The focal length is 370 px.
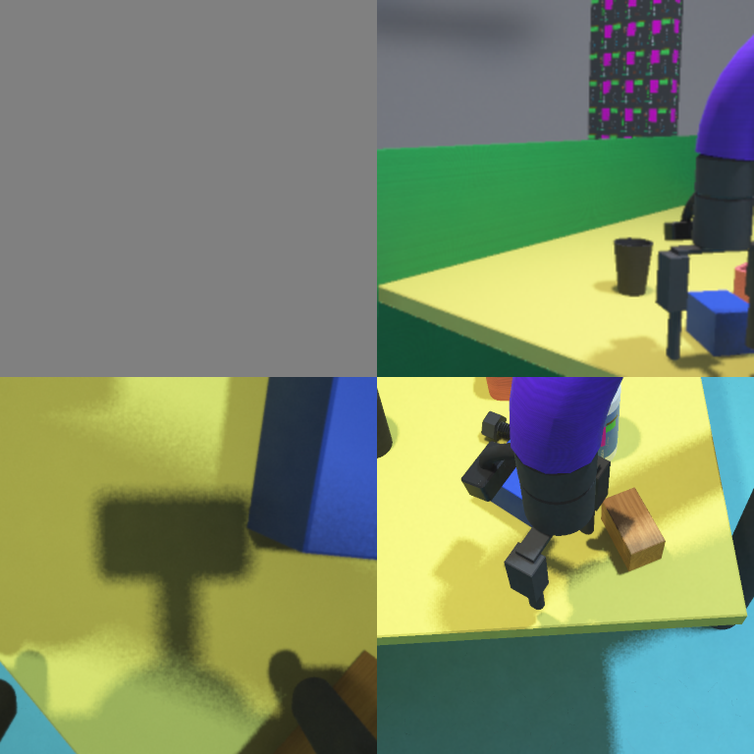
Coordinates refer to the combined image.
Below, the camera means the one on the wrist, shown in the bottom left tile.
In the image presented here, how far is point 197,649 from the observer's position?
159mm

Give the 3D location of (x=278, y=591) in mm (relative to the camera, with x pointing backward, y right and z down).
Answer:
(-156, 37, 11)

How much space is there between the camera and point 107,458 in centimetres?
13.9

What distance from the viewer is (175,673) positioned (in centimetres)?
16.0

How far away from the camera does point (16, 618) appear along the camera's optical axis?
0.149 m

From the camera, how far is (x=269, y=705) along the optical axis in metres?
0.167

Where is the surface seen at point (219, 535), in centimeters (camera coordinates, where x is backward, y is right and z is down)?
(-14.9, 1.2, -1.2)

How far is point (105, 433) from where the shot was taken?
0.137 m

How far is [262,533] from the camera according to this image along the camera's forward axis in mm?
128

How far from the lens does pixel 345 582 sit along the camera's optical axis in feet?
0.519

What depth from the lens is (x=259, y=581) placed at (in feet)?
0.508

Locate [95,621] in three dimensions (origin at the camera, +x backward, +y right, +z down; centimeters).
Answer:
(-15.2, -3.8, 2.3)
